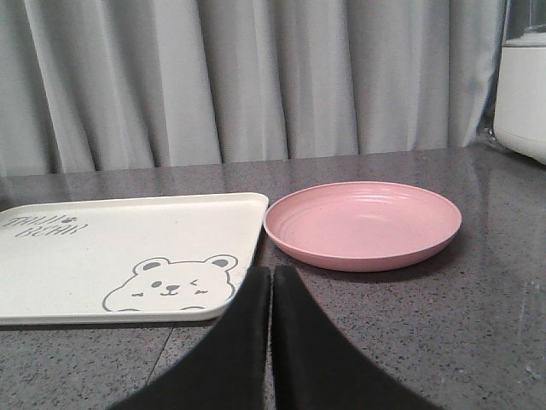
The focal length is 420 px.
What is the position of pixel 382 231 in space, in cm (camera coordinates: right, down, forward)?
(11.6, 4.1, 44.7)

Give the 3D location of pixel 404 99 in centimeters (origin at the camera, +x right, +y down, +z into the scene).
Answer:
(23.3, -16.4, 74.8)

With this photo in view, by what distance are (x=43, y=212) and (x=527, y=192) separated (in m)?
0.647

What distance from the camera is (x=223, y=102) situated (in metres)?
0.778

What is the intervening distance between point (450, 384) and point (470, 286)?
0.380 feet

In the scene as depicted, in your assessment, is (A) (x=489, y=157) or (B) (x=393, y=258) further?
(A) (x=489, y=157)

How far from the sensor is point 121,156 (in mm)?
828

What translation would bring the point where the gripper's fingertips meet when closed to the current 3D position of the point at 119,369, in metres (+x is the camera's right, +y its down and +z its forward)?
(-0.106, 0.093, 0.176)

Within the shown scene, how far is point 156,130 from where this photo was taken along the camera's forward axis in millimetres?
807

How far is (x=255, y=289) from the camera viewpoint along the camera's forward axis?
100 mm

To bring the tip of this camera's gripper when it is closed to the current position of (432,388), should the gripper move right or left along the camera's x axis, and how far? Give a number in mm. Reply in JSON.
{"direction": "right", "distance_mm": 96}

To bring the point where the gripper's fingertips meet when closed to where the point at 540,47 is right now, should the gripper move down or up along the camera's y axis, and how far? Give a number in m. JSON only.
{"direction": "up", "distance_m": 0.219}

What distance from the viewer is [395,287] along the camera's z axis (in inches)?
14.11

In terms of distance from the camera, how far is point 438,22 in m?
0.693

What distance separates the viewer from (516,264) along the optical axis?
37.7cm

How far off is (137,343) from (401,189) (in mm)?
335

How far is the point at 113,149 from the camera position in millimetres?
829

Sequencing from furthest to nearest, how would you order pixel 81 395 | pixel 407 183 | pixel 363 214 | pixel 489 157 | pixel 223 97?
1. pixel 223 97
2. pixel 489 157
3. pixel 407 183
4. pixel 363 214
5. pixel 81 395

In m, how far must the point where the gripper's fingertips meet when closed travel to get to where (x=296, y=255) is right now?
0.270

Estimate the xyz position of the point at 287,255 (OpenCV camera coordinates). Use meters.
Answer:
(0.016, 0.064, 0.423)

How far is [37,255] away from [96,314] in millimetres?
179

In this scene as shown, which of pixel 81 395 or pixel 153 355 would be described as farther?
pixel 153 355

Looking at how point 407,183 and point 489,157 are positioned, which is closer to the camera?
point 407,183

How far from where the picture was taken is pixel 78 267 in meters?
0.437

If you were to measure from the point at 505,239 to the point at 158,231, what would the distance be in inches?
14.82

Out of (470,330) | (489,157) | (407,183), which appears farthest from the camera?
(489,157)

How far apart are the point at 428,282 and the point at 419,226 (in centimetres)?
9.1
